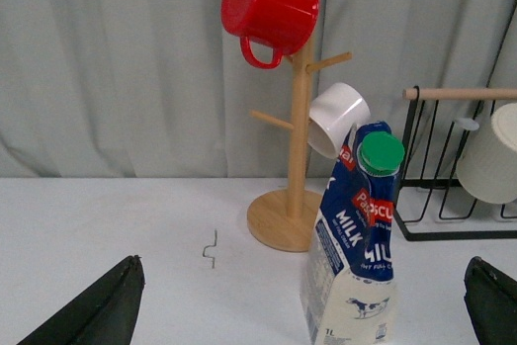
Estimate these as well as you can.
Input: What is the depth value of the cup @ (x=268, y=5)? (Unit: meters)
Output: around 0.34 meters
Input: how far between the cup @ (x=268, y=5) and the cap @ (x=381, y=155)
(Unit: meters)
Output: around 0.17 meters
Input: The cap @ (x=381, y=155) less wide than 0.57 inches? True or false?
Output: false
